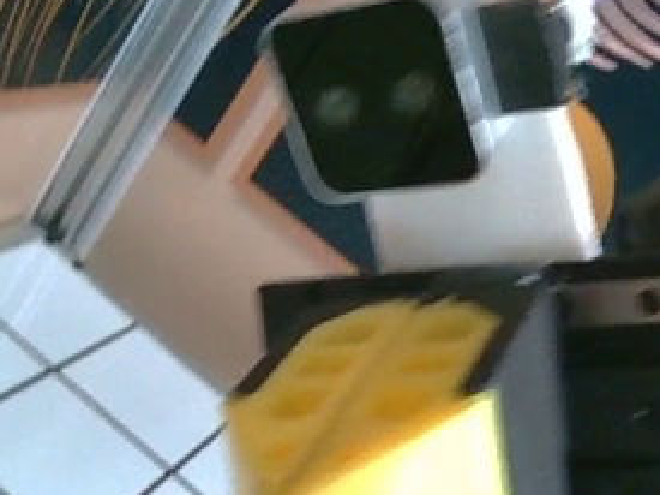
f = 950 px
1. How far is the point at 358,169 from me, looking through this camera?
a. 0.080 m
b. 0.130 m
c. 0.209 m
c. 0.209 m
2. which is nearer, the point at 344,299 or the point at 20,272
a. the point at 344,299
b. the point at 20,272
a. the point at 344,299
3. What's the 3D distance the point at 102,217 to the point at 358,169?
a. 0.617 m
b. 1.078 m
a. 0.617 m
